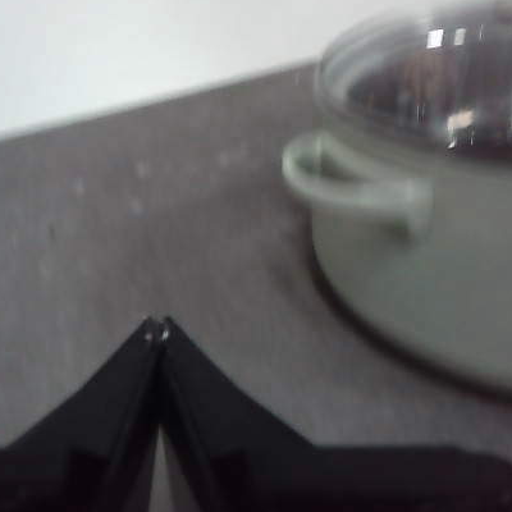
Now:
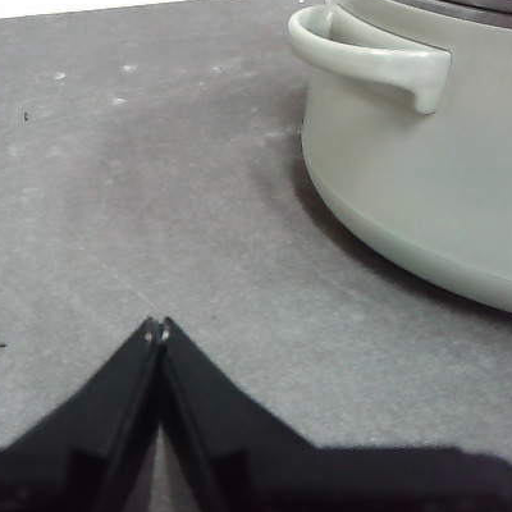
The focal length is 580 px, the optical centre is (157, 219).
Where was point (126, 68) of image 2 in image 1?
[140, 172]
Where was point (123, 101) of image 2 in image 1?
[141, 207]
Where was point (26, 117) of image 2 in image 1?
[52, 233]
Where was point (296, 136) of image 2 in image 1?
[308, 227]
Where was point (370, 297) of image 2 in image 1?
[399, 395]
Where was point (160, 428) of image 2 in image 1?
on the gripper
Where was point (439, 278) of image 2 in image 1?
[461, 375]
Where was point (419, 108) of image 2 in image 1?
[412, 228]
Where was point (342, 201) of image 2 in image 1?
[358, 303]
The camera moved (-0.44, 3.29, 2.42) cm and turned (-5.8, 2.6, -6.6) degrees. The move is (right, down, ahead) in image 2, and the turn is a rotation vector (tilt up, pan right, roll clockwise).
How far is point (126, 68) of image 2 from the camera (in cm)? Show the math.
Same point in image 1: (140, 172)
Lens distortion: small
With the camera's turn undone = (140, 172) rotated by (5.8, -2.6, 6.6) degrees = (122, 109)
Parallax in y = 109 - 68 = 41 px
Pixels from centre = 109 - 219 = -110 px
Depth = (focal length * move down - pixels from centre * move ahead) / parallax = (580 * 3.29 - (-110) * 2.42) / 41 = (1908.2 - (-266.2)) / 41 = 2174.4 / 41 = 53.0 cm
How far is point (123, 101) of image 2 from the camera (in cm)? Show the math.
Same point in image 1: (141, 207)
Lens distortion: small
With the camera's turn undone = (141, 207) rotated by (5.8, -2.6, 6.6) degrees = (119, 145)
Parallax in y = 145 - 101 = 44 px
Pixels from centre = 145 - 219 = -74 px
Depth = (focal length * move down - pixels from centre * move ahead) / parallax = (580 * 3.29 - (-74) * 2.42) / 44 = (1908.2 - (-179.08)) / 44 = 2087.28 / 44 = 47.4 cm
